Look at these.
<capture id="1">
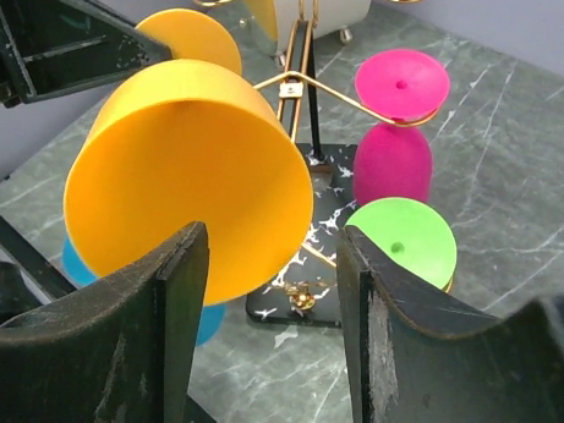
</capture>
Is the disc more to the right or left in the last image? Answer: right
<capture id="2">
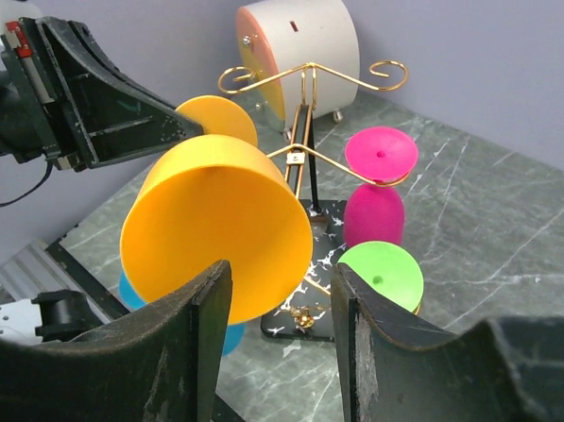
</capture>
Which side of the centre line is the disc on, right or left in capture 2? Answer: right
